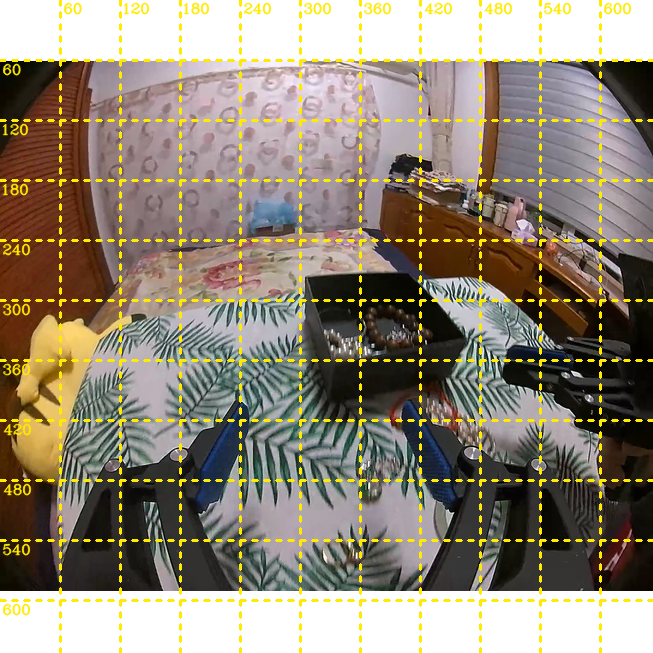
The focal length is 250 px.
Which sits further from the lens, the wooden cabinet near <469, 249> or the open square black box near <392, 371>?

the wooden cabinet

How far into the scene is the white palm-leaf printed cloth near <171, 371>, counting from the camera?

23.2 cm

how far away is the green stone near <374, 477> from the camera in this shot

16.7 cm

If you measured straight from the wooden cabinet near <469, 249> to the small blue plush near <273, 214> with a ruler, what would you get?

145.1 cm

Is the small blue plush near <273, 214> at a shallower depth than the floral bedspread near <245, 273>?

no

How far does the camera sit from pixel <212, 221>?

170.7 cm

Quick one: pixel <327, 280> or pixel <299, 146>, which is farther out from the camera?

pixel <299, 146>

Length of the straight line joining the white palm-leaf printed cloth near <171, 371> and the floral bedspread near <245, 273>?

86.5 cm

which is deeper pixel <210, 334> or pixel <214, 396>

pixel <210, 334>

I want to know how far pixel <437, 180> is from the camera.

135.2 cm

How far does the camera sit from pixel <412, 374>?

21.3 cm

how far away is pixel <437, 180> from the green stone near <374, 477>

183.2 cm

